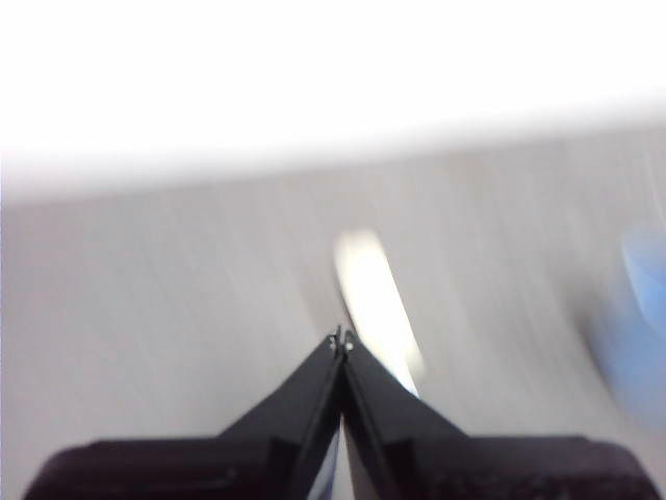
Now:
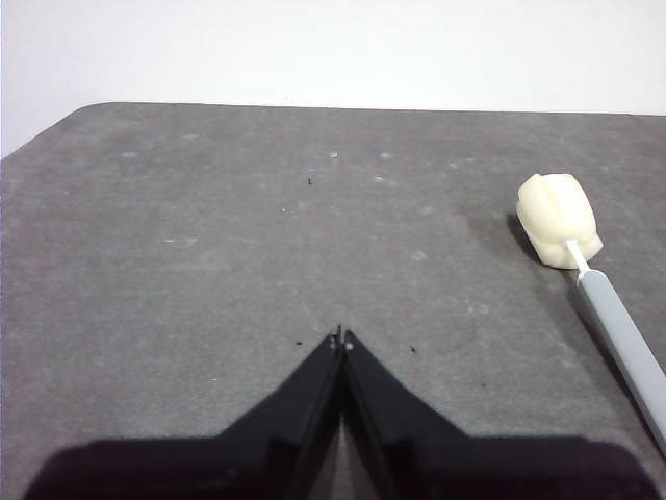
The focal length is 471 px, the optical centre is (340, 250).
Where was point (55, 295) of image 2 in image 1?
out of view
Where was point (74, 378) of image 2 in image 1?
out of view
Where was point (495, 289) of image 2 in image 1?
hidden
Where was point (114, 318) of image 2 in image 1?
out of view
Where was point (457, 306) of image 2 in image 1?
hidden
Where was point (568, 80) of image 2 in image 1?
[383, 103]
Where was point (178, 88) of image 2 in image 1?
out of view
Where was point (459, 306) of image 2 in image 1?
hidden
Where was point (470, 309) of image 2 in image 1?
hidden
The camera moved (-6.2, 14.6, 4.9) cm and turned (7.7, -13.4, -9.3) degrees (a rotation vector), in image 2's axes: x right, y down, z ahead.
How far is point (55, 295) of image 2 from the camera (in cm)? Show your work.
Match in image 1: out of view, so can't triangulate
Depth by eye ~ 33.1 cm
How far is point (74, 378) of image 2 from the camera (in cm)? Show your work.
Match in image 1: out of view, so can't triangulate
Depth by eye ~ 27.0 cm
